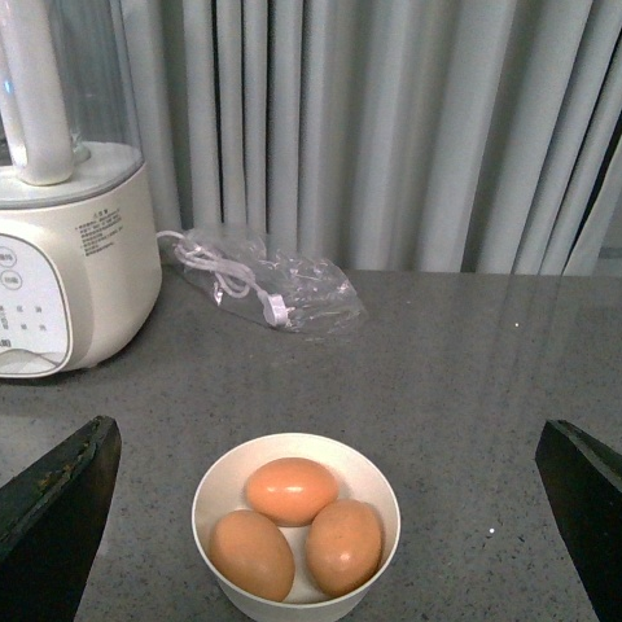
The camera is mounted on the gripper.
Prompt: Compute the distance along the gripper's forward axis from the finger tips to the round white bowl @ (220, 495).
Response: Along where the gripper points, the separation between its tips and the round white bowl @ (220, 495) is 14.5 cm.

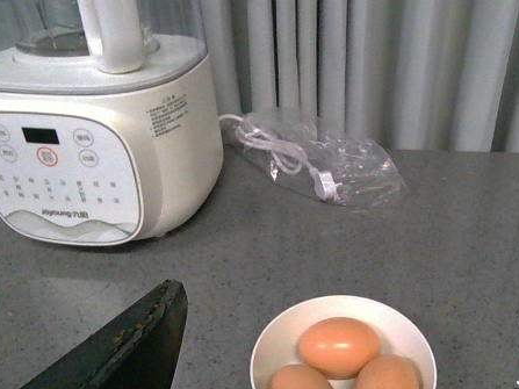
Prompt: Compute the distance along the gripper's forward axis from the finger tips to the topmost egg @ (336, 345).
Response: Along where the gripper points, the separation between its tips and the topmost egg @ (336, 345) is 14.4 cm.

